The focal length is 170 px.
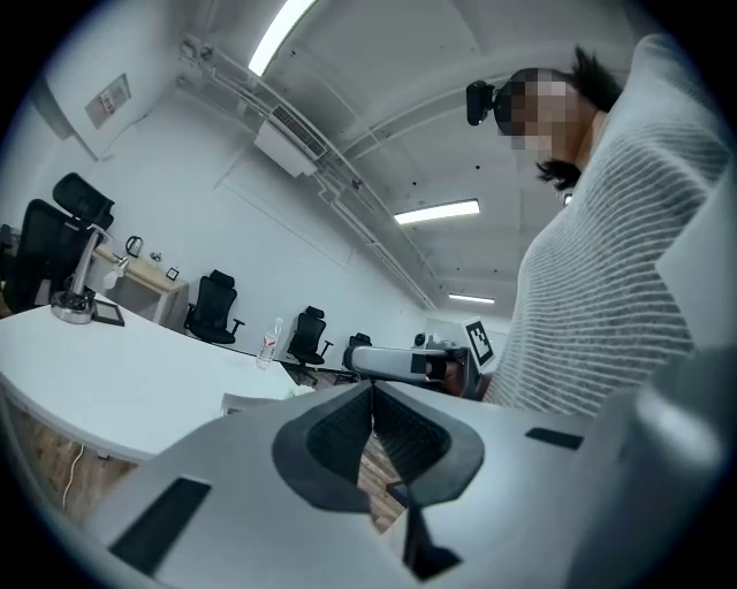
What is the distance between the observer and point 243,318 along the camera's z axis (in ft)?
7.289

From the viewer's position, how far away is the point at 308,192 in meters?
2.663

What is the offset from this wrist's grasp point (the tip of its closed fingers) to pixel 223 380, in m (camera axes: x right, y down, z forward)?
(-0.472, 0.221, 0.304)

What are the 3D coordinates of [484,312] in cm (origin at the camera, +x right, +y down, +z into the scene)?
(348.1, 58.6, 478.4)

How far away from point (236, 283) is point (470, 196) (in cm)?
392.4

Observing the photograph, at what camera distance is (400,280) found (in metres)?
4.874

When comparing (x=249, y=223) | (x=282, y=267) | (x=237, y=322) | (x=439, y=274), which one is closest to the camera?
(x=237, y=322)

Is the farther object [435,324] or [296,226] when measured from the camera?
[435,324]

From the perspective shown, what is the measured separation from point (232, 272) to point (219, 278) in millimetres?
298

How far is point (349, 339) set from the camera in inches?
147.53

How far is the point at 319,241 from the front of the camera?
297.5 centimetres

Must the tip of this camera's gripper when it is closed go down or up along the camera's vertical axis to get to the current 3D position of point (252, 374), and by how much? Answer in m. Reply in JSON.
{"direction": "down", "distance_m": 0.253}

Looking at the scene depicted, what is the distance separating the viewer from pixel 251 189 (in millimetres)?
2021

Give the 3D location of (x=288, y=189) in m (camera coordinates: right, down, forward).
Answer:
(-1.345, -1.698, 2.412)

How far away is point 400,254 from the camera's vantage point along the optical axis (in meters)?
4.339

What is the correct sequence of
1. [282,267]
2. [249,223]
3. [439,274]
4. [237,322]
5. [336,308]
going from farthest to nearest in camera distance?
1. [439,274]
2. [336,308]
3. [282,267]
4. [249,223]
5. [237,322]

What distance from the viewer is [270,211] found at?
2.284 meters

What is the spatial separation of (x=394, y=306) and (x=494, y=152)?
4.032 metres

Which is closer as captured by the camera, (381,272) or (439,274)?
(381,272)

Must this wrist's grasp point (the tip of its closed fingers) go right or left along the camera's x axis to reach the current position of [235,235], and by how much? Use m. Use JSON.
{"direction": "left", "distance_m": 1.909}

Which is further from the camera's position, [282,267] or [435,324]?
[435,324]

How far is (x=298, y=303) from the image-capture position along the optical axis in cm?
284.5

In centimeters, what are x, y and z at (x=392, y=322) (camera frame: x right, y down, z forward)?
(58.5, 82.7, 480.6)

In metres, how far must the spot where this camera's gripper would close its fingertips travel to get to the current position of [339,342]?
3.649

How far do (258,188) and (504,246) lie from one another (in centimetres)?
478.7

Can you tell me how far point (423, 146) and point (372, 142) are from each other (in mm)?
727

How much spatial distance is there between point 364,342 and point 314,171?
3248 mm
